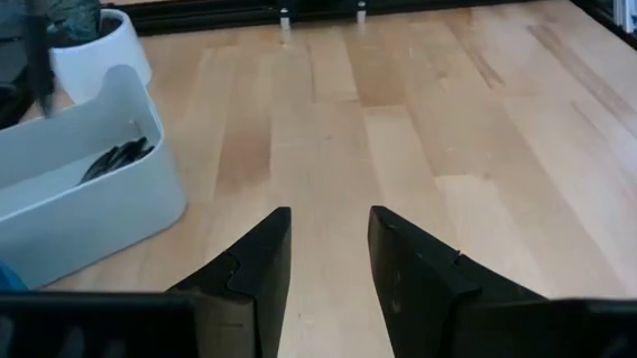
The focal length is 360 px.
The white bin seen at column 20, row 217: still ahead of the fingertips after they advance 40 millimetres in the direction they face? Yes
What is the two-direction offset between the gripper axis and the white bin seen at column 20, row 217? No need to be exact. Left 0.17 metres, then down 0.05 metres
